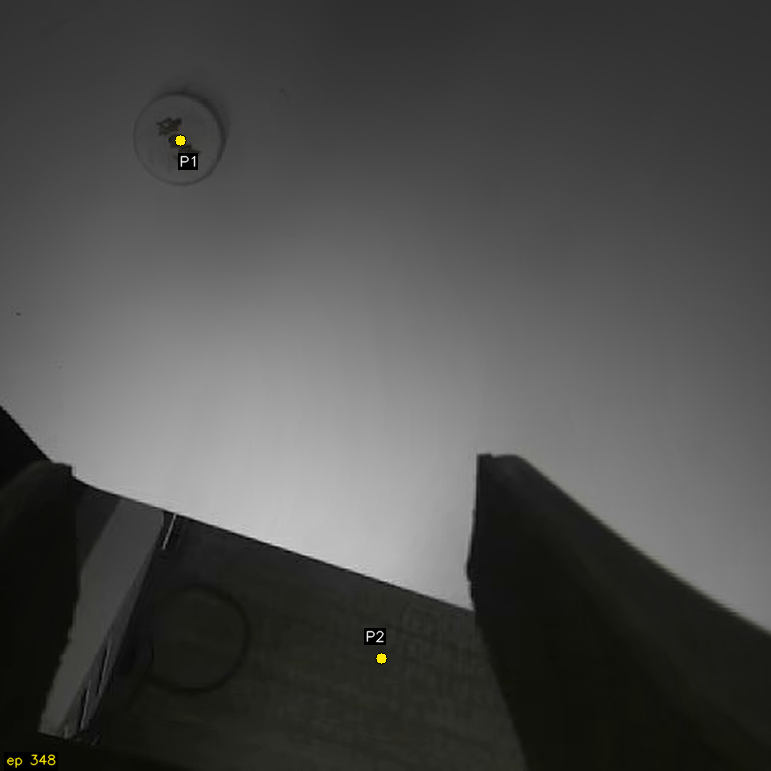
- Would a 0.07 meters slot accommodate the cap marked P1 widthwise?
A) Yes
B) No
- A
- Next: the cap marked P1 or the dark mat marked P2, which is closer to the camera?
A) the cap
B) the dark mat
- A
